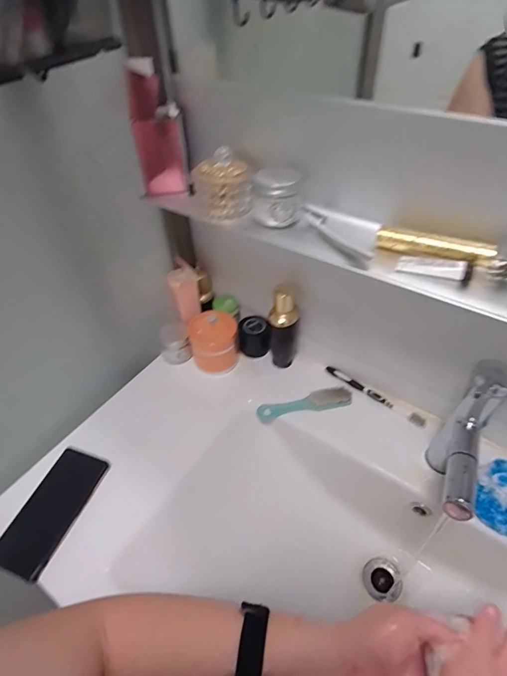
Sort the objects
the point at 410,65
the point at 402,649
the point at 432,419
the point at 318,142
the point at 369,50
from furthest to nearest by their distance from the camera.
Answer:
1. the point at 410,65
2. the point at 369,50
3. the point at 432,419
4. the point at 318,142
5. the point at 402,649

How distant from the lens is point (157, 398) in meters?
0.710

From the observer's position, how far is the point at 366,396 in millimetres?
682

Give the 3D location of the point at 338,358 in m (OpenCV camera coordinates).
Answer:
(0.155, 0.037, 0.726)

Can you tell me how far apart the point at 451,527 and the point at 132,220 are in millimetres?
661

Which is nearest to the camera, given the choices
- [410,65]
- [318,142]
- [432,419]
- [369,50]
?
[318,142]

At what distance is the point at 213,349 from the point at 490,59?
2.490 ft

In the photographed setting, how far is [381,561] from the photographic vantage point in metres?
0.667

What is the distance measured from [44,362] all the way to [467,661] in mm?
629

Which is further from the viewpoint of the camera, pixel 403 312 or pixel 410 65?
pixel 410 65

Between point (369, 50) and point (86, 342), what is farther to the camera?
point (369, 50)

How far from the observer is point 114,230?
1.858 feet

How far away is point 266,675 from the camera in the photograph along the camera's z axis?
31.9cm

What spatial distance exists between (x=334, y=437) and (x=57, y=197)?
0.575 m

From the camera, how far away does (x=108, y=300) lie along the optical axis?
2.103 feet

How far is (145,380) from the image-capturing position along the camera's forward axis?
729 millimetres

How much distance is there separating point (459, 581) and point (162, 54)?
839 millimetres

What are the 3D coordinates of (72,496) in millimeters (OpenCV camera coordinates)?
(-257, 226, 567)

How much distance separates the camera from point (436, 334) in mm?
656

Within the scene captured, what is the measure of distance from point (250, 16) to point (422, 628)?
32.34 inches

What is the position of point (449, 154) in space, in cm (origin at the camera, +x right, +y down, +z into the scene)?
(25.8, -24.1, 52.4)

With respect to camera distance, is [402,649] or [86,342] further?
[86,342]

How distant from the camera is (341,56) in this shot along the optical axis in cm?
93.5
